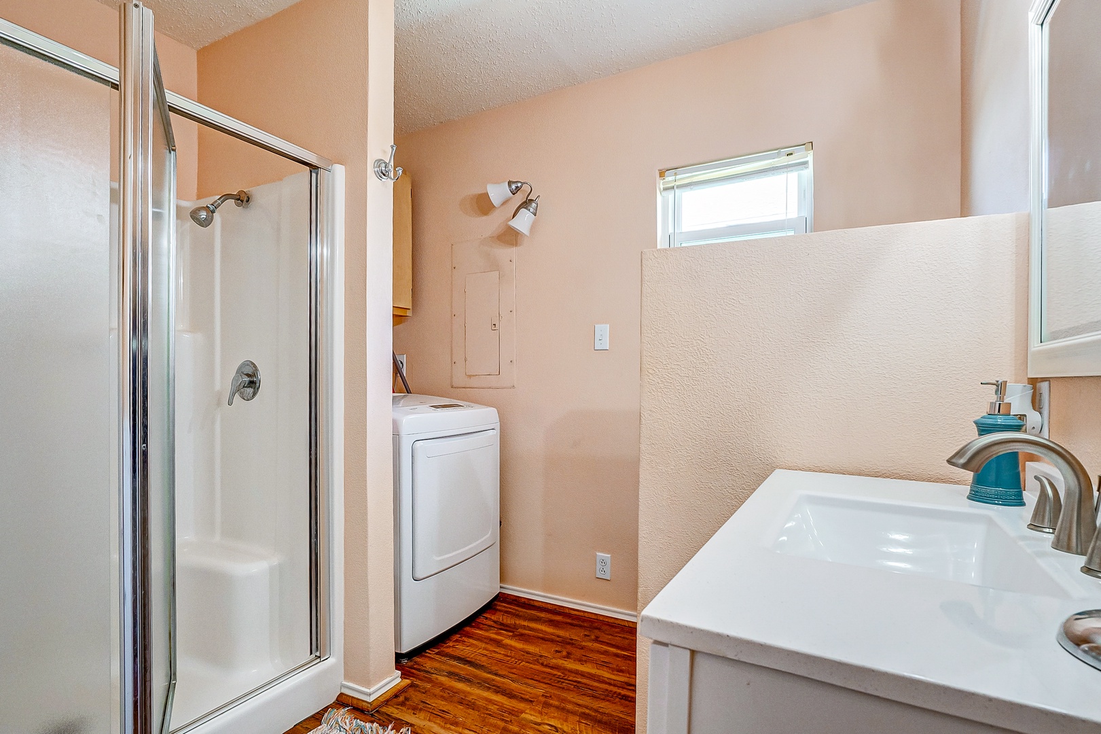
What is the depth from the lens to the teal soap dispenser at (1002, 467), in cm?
95.8
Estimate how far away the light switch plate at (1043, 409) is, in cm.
105.0
